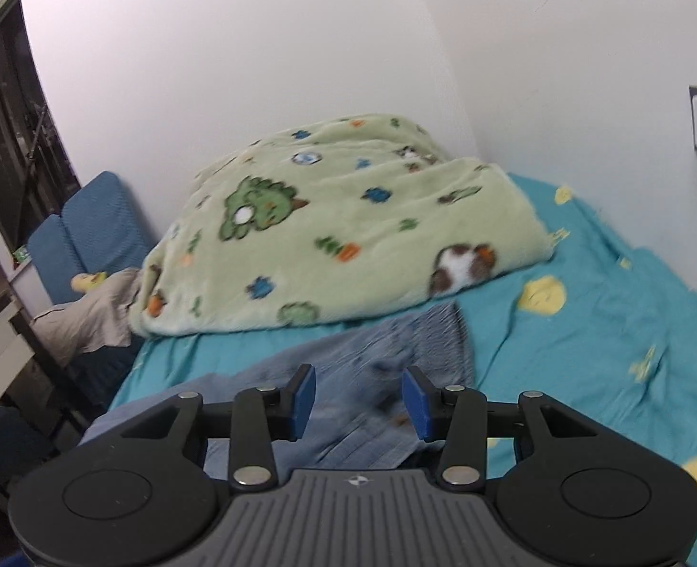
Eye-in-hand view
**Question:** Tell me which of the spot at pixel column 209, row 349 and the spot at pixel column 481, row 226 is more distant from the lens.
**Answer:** The spot at pixel column 209, row 349

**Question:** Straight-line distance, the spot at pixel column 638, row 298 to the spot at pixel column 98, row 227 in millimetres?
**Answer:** 1545 mm

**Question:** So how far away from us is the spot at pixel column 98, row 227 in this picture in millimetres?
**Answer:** 1120 mm

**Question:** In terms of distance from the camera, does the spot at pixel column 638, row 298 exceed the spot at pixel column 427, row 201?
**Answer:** No

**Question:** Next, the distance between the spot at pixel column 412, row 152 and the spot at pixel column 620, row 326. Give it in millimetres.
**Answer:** 762 mm

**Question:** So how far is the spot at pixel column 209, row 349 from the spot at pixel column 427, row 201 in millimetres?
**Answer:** 484 mm

